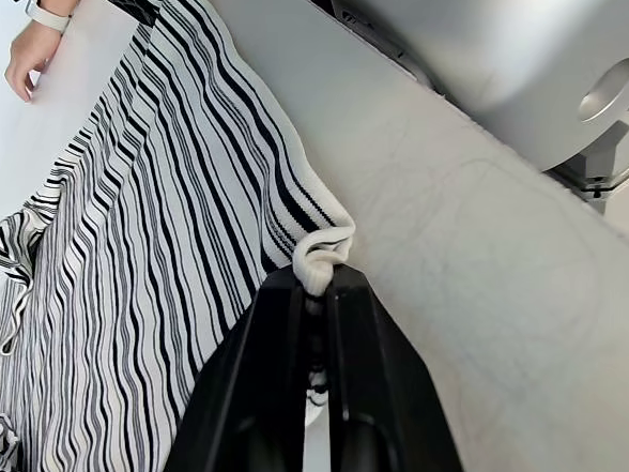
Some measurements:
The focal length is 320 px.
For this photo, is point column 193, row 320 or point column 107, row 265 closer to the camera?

point column 193, row 320

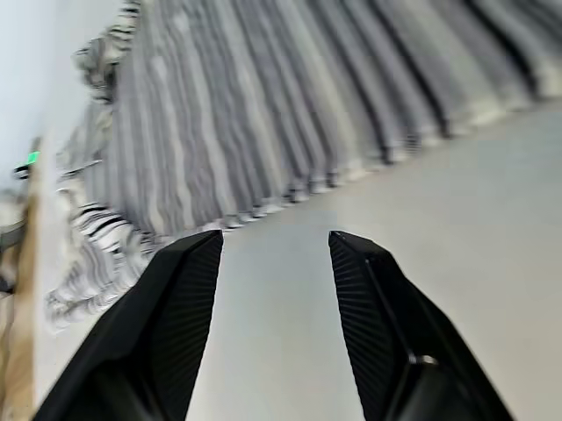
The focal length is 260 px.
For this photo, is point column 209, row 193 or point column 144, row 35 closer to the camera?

point column 209, row 193

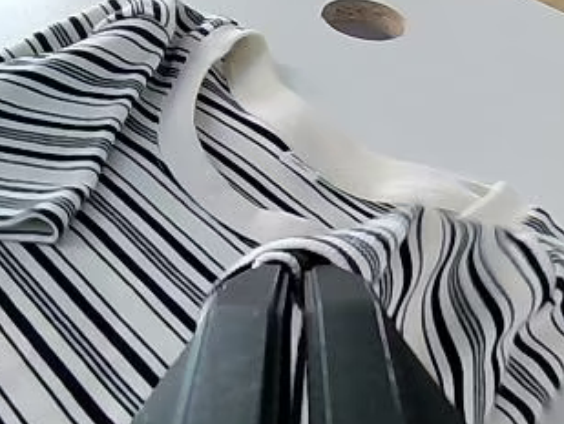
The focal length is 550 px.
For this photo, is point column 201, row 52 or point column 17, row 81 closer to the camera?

point column 17, row 81

